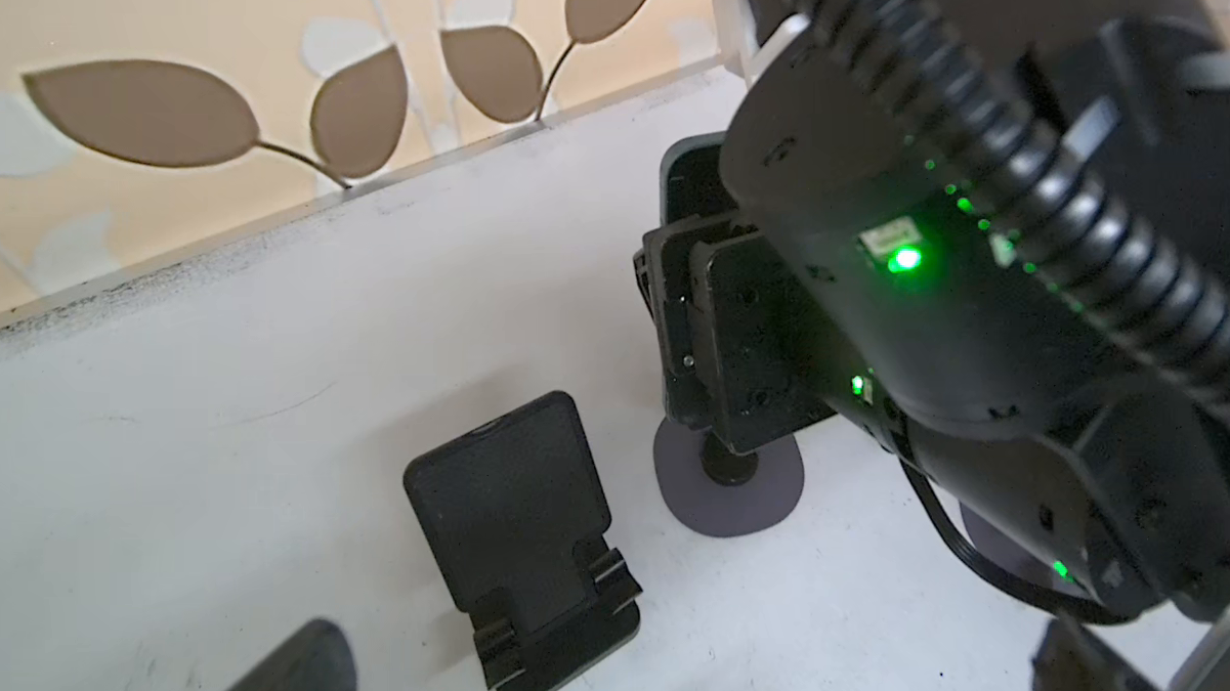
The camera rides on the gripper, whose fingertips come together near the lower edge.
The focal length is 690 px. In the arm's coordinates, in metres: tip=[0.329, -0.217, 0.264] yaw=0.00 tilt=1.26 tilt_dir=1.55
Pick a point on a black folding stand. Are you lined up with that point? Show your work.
Black folding stand: at (520, 537)
Going straight down, the gripper lands: below the image
Gap right in the image ≈ -0.059 m
Gap up in the image ≈ 0.095 m
Image right, in the arm's axes = (cos(yaw), sin(yaw)) = (cos(0.00), sin(0.00)) = (1.000, 0.000)
Image up, in the arm's axes = (-sin(yaw), cos(yaw)) = (0.000, 1.000)
Move = gap right × image right + gap up × image up = -0.059 × (1.000, 0.000) + 0.095 × (0.000, 1.000) = (-0.059, 0.095) m
Target = tip + move = (0.329, -0.217) + (-0.059, 0.095) = (0.270, -0.122) m
Length of the move = √((-0.059)² + 0.095²) = 0.112 m
Lined up (within 0.02 m)? 0.112 ≥ 0.02, so no
